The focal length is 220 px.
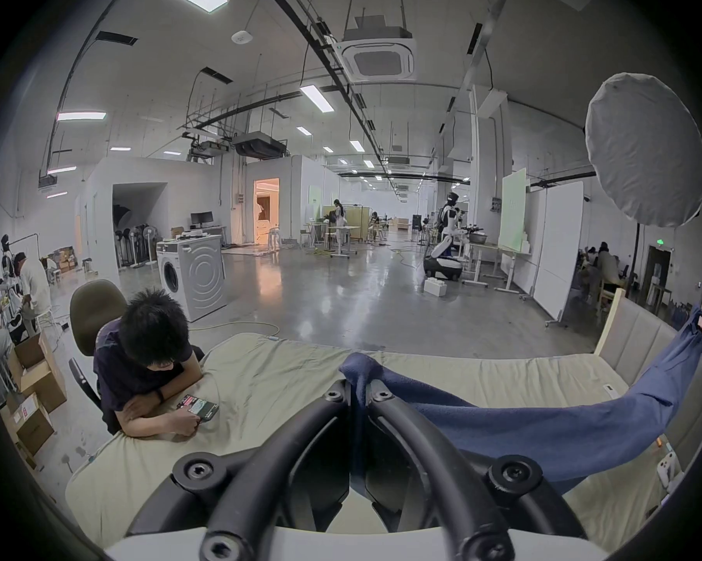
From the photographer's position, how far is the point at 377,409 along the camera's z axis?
0.08m

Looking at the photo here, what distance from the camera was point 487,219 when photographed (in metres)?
4.63

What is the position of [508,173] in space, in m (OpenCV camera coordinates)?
(3.925, -2.732, 4.199)

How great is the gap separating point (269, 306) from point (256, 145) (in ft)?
16.96

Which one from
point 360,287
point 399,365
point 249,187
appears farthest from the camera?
point 249,187

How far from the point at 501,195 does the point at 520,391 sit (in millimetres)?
5550

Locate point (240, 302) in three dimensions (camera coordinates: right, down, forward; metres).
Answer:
(-1.388, 0.271, 2.548)

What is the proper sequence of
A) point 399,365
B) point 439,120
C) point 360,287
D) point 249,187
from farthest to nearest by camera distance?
point 249,187 → point 439,120 → point 360,287 → point 399,365

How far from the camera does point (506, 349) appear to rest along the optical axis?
5.273 feet

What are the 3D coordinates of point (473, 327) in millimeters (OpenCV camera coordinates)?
(1266, 483, 2024)

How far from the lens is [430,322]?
2.16 m

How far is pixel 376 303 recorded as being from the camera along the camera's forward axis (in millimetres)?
2638

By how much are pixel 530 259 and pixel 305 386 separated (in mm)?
3923

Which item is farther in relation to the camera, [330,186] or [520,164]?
[330,186]

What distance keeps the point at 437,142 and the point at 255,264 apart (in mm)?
6399

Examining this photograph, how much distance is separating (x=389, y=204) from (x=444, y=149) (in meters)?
2.60

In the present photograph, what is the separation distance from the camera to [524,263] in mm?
3109

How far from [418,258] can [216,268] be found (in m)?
4.37

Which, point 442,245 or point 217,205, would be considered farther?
point 217,205

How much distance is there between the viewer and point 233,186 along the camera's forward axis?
5860mm

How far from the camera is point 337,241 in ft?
17.89

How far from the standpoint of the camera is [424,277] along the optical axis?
3749 millimetres
